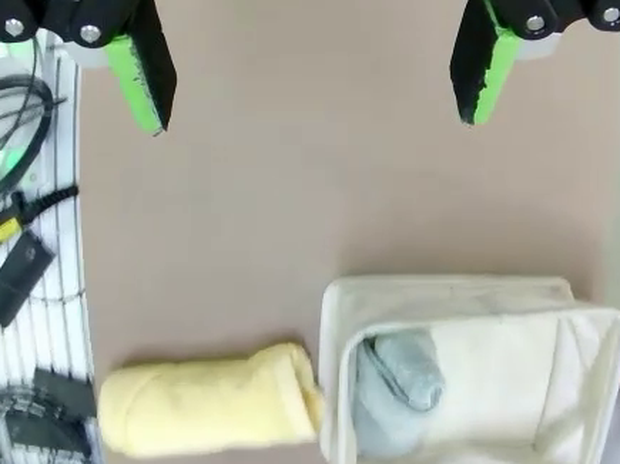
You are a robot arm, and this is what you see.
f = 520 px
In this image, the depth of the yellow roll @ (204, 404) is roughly 478 mm.
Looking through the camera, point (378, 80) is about 500 mm away.
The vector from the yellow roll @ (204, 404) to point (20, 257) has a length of 378 mm.
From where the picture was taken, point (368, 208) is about 521 mm away.
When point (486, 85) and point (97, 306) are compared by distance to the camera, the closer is point (486, 85).
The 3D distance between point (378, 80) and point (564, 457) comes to 461 mm.
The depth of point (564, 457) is 493 mm.
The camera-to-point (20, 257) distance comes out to 653 mm.
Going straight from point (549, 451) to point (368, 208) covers 351 mm.
